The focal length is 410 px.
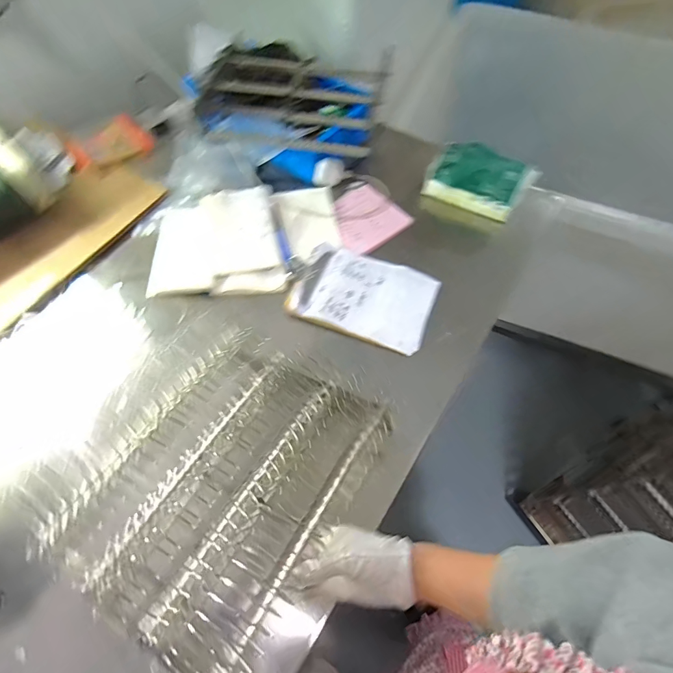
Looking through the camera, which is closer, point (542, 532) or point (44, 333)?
point (44, 333)

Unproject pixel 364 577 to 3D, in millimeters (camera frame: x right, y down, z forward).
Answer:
(27, 236, 401)

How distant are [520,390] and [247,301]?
1052 mm

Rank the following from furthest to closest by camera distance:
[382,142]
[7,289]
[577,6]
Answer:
[577,6] → [382,142] → [7,289]

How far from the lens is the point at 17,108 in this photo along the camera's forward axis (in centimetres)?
83.2

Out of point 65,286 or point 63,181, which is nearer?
point 65,286

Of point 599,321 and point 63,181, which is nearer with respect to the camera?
point 63,181

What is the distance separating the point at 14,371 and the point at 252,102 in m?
0.603

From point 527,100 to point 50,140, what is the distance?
1864mm

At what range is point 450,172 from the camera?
73.6 cm

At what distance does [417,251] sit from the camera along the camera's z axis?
0.812m

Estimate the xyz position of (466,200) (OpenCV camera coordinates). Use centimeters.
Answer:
(23.7, -24.9, 74.8)

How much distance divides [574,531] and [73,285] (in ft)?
4.121

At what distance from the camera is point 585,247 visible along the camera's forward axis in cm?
100.7

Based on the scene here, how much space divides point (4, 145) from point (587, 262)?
1.258 metres

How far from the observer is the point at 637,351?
4.123 feet

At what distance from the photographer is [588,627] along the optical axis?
308mm

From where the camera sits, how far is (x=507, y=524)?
1211 mm

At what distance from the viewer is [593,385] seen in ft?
4.435

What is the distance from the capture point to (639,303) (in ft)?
3.582

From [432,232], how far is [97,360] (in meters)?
0.655

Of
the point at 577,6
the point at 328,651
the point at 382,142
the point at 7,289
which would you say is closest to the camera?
the point at 7,289

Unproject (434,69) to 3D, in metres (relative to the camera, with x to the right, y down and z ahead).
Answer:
(0.282, -0.770, 1.178)
